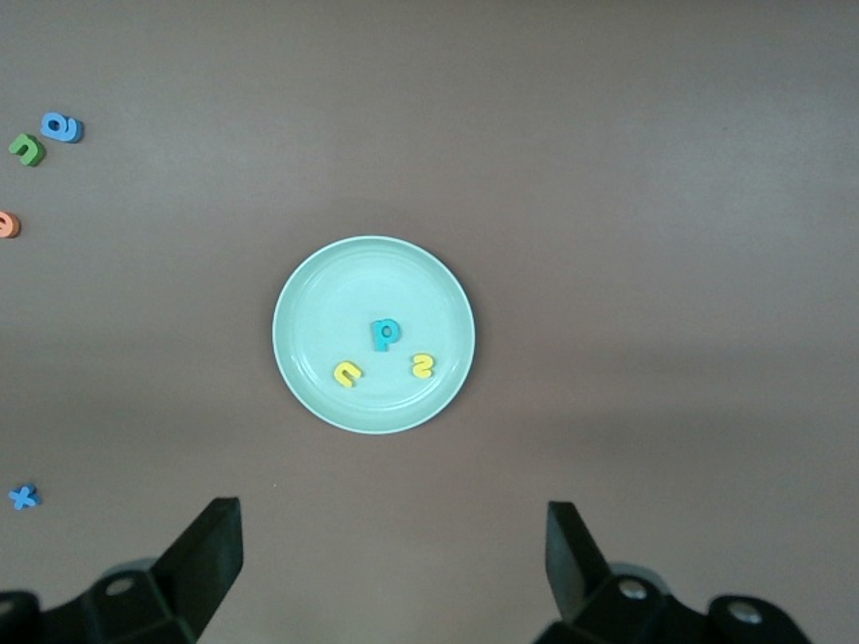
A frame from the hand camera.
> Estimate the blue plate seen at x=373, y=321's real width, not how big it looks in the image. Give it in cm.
Looks like 19.8 centimetres.
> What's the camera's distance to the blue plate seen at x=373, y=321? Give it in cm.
52.6 centimetres, roughly.
